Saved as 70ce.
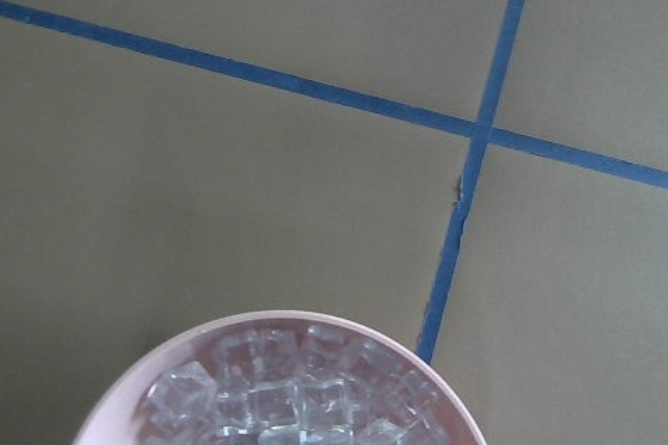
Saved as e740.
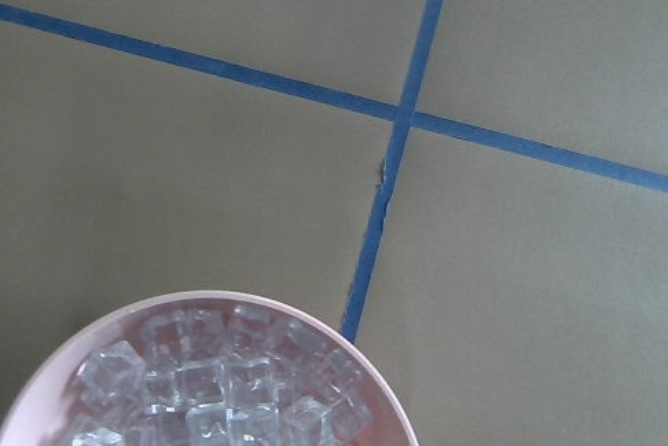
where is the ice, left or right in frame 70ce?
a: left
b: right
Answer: a: left
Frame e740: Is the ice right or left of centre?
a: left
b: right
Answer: a: left
